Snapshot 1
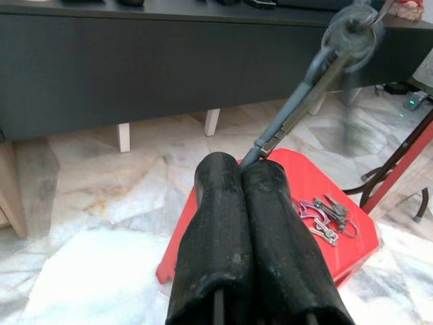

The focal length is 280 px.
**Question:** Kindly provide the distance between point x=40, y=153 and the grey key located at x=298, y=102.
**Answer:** About 111.5cm.

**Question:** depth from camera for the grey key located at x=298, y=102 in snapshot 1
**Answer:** It's 9.1cm away.

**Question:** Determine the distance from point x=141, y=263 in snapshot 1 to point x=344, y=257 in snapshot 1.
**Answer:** About 57.6cm apart.

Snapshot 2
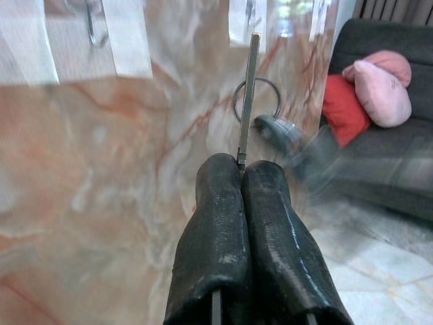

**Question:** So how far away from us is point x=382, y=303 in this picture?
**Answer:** Roughly 93.9cm from the viewpoint.

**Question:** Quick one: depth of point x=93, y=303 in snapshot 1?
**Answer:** Roughly 69.1cm from the viewpoint.

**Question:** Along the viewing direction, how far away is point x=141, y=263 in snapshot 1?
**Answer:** That's 78.6cm.

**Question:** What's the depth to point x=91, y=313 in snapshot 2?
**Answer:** Its depth is about 23.1cm.

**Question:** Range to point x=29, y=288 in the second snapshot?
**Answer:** About 18.0cm.

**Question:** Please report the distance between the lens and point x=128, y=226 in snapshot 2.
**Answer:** About 24.1cm.

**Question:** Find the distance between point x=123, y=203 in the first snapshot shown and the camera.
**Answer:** Around 90.9cm.

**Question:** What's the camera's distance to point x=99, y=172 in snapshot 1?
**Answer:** Its depth is about 97.6cm.

